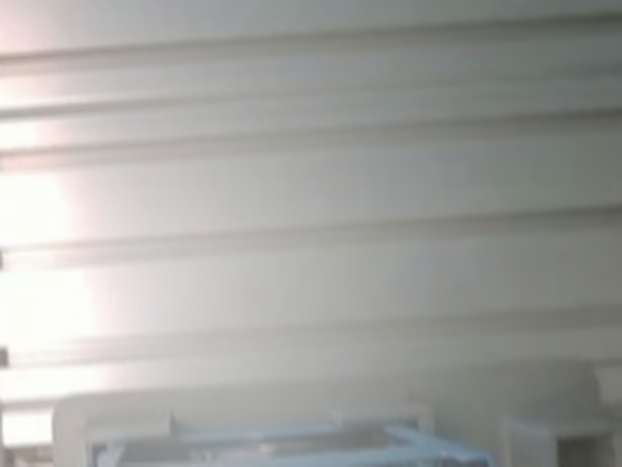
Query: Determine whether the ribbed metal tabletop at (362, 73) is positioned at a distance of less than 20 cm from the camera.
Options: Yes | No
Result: No
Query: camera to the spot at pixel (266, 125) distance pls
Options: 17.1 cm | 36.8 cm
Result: 36.8 cm
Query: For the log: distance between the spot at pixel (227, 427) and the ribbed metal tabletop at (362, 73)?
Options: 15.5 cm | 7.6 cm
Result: 15.5 cm
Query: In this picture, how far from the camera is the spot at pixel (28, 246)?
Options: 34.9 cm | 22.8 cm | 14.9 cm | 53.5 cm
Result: 34.9 cm
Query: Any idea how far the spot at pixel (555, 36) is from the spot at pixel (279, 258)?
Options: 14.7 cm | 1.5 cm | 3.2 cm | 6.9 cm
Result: 14.7 cm
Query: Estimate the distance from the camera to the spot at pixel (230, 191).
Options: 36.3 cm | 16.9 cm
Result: 36.3 cm
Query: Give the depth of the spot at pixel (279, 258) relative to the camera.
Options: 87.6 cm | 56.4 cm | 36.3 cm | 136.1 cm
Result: 36.3 cm
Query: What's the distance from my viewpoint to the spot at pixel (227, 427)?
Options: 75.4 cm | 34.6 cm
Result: 34.6 cm
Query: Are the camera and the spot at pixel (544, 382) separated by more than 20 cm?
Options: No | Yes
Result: Yes
